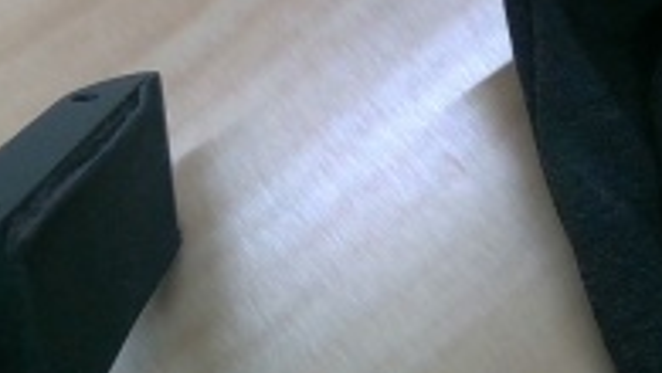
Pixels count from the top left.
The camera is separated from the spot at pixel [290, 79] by 115 millimeters.
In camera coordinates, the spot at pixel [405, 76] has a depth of 113 millimeters.
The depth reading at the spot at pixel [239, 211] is 110 millimeters.
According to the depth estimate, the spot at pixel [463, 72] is 113 millimeters from the camera.
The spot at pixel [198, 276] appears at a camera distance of 108 millimeters.
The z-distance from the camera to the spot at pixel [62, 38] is 120 millimeters.
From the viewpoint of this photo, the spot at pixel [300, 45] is 116 millimeters away.
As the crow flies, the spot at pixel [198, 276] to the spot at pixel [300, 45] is 38 millimeters.
